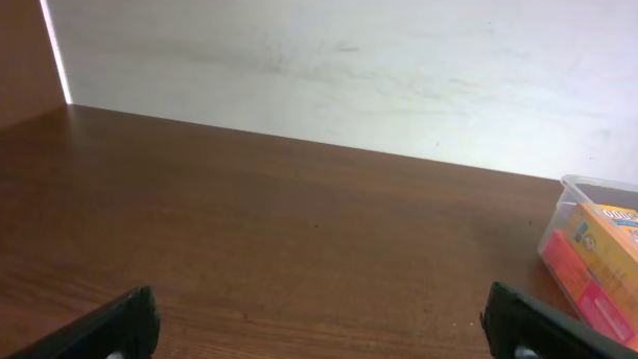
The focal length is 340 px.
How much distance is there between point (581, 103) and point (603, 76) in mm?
47

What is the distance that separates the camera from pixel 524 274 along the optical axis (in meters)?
0.372

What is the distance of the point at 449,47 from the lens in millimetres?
532

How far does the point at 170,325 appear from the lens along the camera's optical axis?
277 mm

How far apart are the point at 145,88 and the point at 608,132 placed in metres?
0.822

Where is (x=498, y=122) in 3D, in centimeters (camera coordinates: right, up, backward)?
(30.9, 9.8, -57.6)

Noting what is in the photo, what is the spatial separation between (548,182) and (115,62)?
81.7 centimetres

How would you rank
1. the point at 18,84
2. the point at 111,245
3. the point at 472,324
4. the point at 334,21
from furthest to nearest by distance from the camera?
1. the point at 18,84
2. the point at 334,21
3. the point at 111,245
4. the point at 472,324

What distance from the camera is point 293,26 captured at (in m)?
0.553

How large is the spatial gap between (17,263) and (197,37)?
0.424 meters

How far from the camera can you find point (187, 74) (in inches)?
24.32

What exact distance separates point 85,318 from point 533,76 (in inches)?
25.03

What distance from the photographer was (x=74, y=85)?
2.170 feet

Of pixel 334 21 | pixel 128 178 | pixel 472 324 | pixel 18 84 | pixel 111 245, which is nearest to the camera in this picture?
pixel 472 324

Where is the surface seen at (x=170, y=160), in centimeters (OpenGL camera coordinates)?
(-22.6, 2.9, -52.0)

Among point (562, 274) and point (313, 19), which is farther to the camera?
point (313, 19)

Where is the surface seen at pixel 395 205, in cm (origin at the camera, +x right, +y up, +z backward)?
(10.7, -3.6, -47.4)

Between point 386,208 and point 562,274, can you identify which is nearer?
point 562,274

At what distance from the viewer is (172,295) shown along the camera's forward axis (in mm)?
303

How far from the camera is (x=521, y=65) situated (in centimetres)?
52.8

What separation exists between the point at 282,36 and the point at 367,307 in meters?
0.447

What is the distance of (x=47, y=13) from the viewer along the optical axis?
23.80 inches
